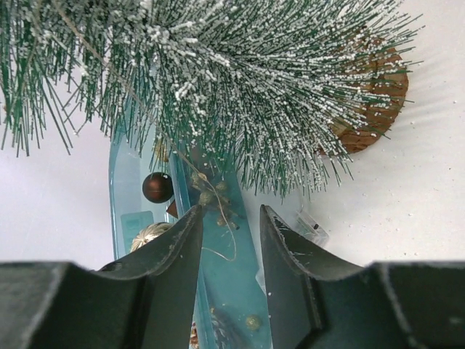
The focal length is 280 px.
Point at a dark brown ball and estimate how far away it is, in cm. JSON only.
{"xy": [157, 185], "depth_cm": 41.7}
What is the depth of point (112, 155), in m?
0.45
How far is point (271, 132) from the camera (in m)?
0.13
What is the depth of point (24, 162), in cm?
50.3
